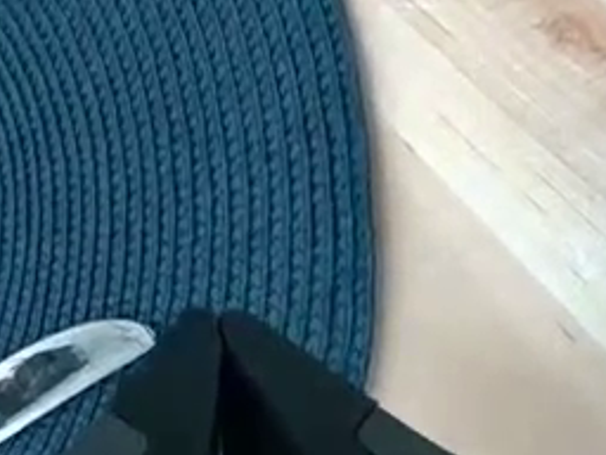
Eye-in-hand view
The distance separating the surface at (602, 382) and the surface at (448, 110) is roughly 0.06 metres.
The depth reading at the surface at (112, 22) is 0.20 metres.
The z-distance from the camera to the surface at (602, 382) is 0.15 metres.
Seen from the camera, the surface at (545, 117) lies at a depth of 0.15 metres.
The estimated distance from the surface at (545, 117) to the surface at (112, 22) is 0.11 metres.
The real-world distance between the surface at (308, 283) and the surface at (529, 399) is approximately 0.05 metres.
